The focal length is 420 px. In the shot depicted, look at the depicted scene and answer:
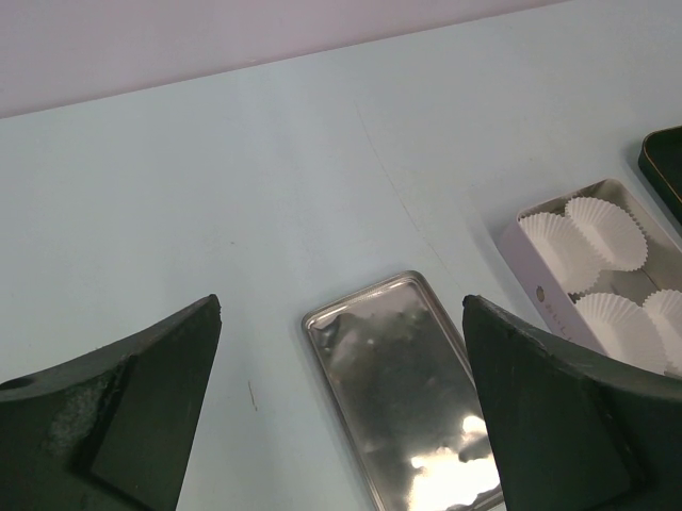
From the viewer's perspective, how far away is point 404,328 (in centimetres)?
36.8

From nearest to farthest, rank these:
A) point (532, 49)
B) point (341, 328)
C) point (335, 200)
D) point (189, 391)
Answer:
1. point (189, 391)
2. point (341, 328)
3. point (335, 200)
4. point (532, 49)

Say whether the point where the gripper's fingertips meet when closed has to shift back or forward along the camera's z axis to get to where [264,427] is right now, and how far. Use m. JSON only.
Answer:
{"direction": "forward", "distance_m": 0.184}

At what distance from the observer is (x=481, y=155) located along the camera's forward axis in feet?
1.493

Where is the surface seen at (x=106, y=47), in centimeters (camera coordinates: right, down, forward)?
(-25.7, -22.8, 44.4)

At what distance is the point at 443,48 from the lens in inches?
20.89

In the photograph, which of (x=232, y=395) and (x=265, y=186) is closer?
(x=232, y=395)

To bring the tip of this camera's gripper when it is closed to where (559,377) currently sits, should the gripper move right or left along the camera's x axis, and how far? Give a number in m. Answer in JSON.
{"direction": "right", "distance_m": 0.045}

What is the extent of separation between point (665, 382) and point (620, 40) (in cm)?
63.4

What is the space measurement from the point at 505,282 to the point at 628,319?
0.333 feet

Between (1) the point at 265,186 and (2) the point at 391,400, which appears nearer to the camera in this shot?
(2) the point at 391,400

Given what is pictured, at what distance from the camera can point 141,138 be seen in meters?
0.463

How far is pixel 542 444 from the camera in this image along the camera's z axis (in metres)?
0.089

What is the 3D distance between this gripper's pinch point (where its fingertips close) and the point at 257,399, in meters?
0.228

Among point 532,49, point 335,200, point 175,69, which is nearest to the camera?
point 335,200

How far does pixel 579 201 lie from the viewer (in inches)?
15.51

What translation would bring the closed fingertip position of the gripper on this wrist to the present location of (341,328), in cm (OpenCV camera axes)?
(-0.1, 4.4, 21.8)

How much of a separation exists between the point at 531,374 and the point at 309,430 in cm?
27.2

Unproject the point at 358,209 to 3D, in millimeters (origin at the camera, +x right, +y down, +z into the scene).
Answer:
(14, -51, 424)

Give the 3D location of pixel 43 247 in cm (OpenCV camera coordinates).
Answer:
(-29.5, -1.1, 40.3)

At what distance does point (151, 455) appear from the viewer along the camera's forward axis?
98 mm

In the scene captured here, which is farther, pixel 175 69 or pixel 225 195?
pixel 175 69

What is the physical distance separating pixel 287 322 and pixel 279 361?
35 mm

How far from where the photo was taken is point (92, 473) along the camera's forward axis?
0.075 meters

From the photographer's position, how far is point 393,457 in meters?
0.322

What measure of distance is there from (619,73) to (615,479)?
597 millimetres

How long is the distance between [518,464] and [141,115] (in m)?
0.514
